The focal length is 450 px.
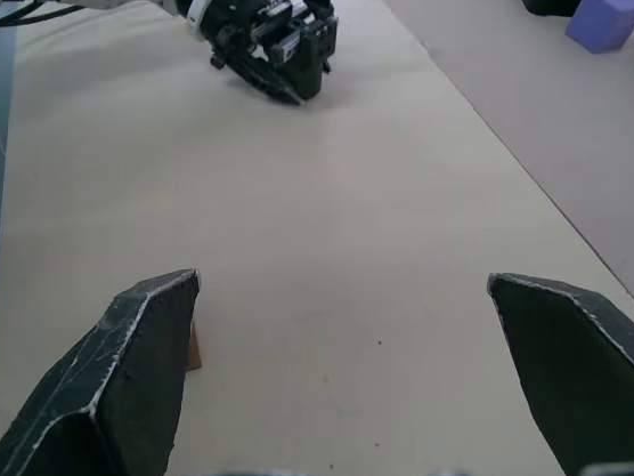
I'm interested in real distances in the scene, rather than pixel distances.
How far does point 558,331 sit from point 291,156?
287mm

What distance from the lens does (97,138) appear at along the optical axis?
1.142 feet

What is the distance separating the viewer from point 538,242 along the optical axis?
31.1cm

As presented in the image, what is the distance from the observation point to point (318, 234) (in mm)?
304

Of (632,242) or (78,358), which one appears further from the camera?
(632,242)

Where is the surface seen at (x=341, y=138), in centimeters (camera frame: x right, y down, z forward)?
(2.0, -8.2, 36.3)

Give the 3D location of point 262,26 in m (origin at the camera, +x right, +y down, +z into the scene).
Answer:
(-0.042, -0.165, 0.343)

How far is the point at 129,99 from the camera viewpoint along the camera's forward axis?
1.243 ft

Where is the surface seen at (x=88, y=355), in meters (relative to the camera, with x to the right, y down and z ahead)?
(-0.034, 0.017, 0.065)

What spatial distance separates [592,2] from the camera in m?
0.453

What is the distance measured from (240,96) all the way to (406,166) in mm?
160

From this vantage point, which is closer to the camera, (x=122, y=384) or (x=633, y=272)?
(x=122, y=384)

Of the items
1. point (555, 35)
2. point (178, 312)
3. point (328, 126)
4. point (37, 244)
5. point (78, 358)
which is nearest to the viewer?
point (78, 358)

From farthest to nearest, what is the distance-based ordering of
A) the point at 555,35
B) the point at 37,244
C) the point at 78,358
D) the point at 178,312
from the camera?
the point at 555,35, the point at 37,244, the point at 178,312, the point at 78,358

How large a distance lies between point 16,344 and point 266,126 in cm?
23.2

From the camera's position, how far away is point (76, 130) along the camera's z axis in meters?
0.352

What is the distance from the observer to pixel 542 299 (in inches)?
3.30

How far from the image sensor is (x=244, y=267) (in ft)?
0.939

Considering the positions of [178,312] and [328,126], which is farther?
[328,126]

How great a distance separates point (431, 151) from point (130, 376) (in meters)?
0.330

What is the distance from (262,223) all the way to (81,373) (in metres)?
0.248

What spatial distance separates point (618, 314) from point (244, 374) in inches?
8.08

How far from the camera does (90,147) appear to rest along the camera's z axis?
0.342 meters
